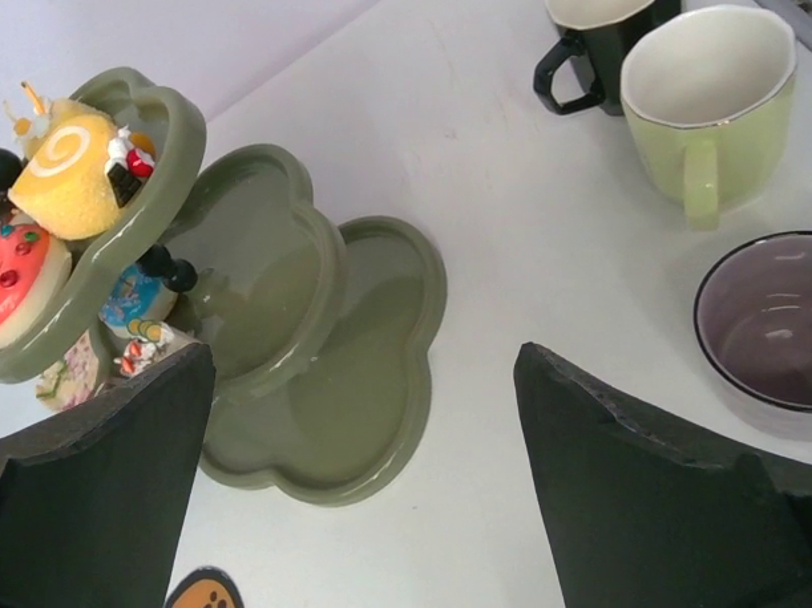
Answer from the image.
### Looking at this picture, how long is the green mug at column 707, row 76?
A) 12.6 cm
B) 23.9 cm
A) 12.6 cm

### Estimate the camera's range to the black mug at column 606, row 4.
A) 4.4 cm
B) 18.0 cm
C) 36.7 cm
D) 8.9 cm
C) 36.7 cm

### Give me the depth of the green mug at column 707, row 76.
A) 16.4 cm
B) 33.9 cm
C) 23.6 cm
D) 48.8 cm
B) 33.9 cm

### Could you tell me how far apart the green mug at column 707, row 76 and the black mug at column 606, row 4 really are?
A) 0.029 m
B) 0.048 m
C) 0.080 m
C) 0.080 m

